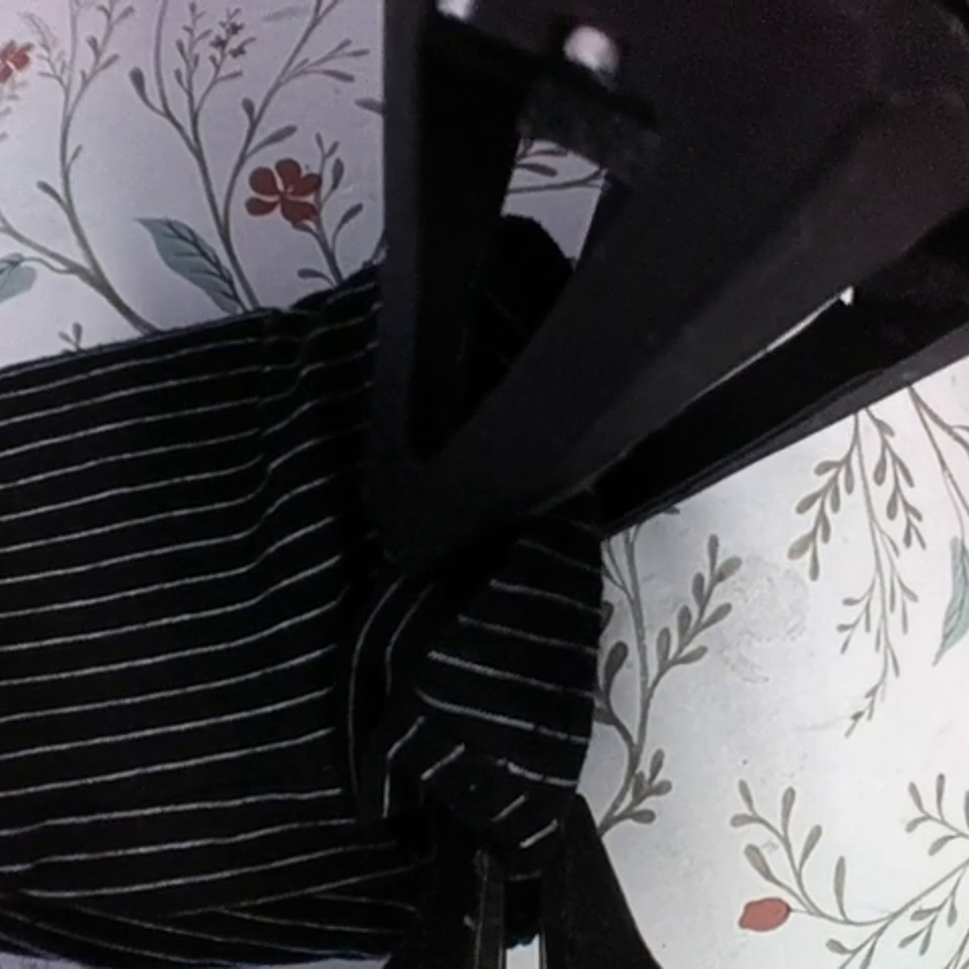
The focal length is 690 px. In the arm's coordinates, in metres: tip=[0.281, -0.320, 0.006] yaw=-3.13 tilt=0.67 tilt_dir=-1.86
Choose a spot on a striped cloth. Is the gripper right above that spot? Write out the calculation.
Striped cloth: pixel (184, 727)
Going straight down, the gripper lands at: (523, 822)
Offset right in the picture: about -0.050 m
Offset up in the picture: about 0.015 m
Picture right, in the arm's axes = (cos(yaw), sin(yaw)) = (cos(-3.13), sin(-3.13)) = (-1.000, -0.012)
Picture up, in the arm's axes = (-sin(yaw), cos(yaw)) = (0.012, -1.000)
Move = offset right * picture right + offset up * picture up = -0.050 * (-1.000, -0.012) + 0.015 * (0.012, -1.000) = (0.050, -0.014) m
New position = tip + move = (0.281, -0.320) + (0.050, -0.014) = (0.331, -0.334) m
Length of the move = sqrt(0.050^2 + (-0.014)^2) = 0.052 m
Lined up (within 0.02 m)? 0.052 >= 0.02, so no
